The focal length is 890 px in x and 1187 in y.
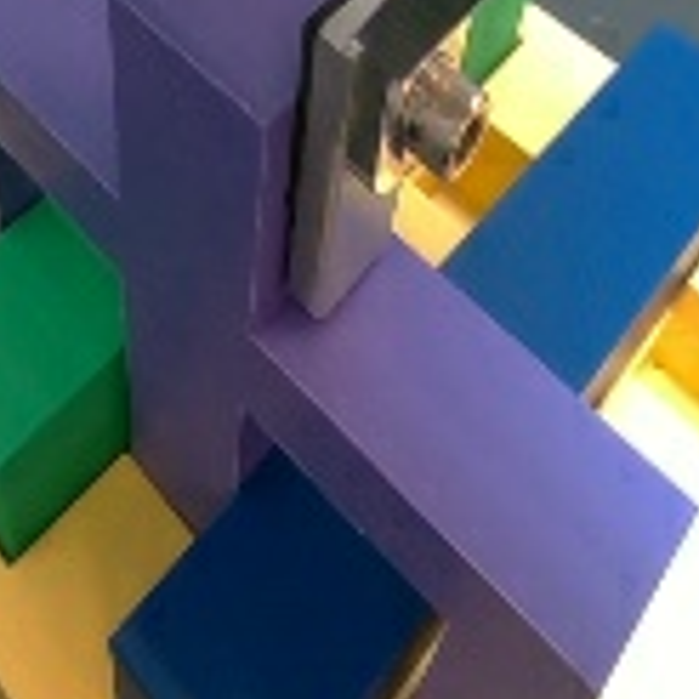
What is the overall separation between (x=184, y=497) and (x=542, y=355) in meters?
0.080

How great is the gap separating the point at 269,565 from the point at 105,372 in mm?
47

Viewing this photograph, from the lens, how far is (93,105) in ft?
0.522

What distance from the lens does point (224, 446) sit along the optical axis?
165 millimetres

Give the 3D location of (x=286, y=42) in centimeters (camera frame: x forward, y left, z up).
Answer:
(12.4, 0.9, 3.2)

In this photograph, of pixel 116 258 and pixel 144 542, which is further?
pixel 144 542

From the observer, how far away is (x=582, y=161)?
0.230 meters

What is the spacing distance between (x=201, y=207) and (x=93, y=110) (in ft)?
0.129

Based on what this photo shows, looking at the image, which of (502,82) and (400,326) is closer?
(400,326)

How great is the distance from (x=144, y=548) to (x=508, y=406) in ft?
0.291

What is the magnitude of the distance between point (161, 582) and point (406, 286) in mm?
59

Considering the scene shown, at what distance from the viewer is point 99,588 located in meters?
0.186

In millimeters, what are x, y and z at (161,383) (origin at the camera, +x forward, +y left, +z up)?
(171, 37, -5)

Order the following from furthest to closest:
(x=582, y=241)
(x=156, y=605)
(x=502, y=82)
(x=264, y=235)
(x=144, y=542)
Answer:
(x=502, y=82)
(x=582, y=241)
(x=144, y=542)
(x=156, y=605)
(x=264, y=235)

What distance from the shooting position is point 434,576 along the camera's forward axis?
0.449 ft

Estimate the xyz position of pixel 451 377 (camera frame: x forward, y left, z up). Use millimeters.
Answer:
(144, -15, -3)

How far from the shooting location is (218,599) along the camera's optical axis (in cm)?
15.9

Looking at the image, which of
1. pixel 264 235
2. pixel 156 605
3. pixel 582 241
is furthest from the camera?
pixel 582 241

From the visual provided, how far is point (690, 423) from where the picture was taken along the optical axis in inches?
10.54

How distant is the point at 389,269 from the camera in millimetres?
152

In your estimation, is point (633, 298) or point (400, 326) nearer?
point (400, 326)

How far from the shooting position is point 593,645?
12.7cm
